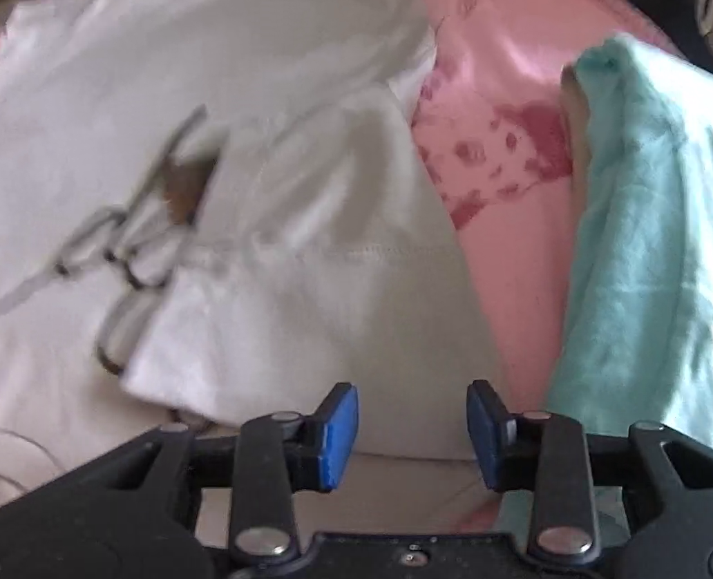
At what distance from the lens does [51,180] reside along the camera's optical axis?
262 mm

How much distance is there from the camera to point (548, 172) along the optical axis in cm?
21.6

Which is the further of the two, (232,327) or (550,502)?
(232,327)

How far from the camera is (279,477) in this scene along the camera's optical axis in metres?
0.074

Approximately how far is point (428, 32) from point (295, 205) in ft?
0.495

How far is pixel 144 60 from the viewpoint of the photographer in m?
0.316

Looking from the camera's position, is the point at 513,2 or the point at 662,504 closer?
the point at 662,504

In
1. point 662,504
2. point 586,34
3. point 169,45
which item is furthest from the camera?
point 169,45

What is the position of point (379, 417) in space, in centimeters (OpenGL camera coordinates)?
(0.7, -4.2, -16.6)

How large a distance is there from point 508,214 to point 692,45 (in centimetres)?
21.3

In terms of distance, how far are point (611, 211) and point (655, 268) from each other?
0.083 feet

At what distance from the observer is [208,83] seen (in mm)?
285

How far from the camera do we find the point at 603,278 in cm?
14.1

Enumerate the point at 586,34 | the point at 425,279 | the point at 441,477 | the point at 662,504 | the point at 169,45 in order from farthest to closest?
the point at 169,45 > the point at 586,34 > the point at 425,279 > the point at 441,477 > the point at 662,504

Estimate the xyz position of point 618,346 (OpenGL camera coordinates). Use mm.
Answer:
(73, -17, -132)

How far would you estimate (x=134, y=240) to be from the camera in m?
0.226

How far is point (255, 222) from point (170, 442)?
142mm

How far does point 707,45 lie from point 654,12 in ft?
0.144

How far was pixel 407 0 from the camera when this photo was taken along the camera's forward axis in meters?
0.309

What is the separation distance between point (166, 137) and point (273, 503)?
24.5 cm

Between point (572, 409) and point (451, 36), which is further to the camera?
point (451, 36)

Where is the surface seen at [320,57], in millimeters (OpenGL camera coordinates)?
(-24, 137, -283)

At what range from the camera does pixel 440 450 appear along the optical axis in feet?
0.516
